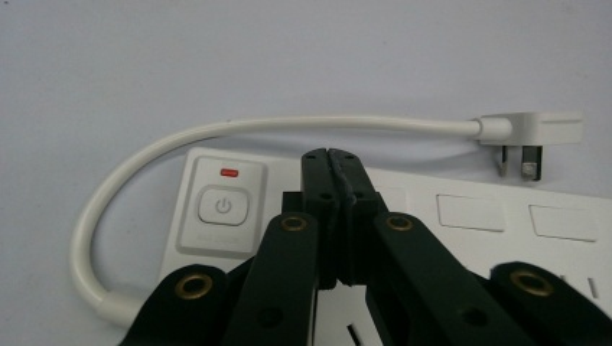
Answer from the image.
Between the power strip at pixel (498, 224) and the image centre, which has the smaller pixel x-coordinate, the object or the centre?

the centre

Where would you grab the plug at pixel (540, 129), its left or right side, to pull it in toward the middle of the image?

left

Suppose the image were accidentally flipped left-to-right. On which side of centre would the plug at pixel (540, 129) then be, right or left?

left

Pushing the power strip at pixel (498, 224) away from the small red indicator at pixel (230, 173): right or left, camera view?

right

